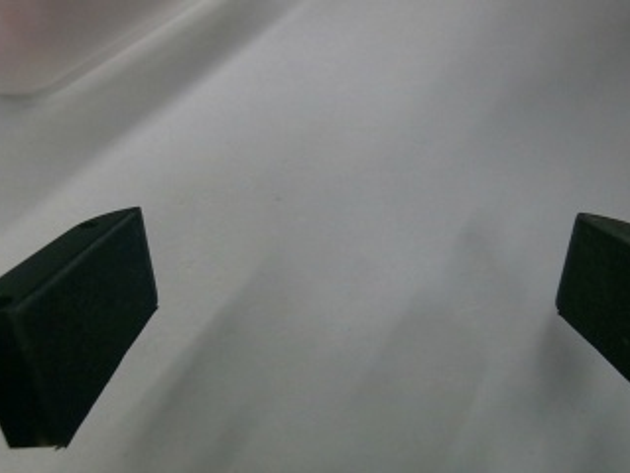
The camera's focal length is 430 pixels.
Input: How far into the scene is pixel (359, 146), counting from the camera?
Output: about 143mm
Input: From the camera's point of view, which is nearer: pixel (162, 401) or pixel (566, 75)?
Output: pixel (162, 401)
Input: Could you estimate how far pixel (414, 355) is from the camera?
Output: about 111mm
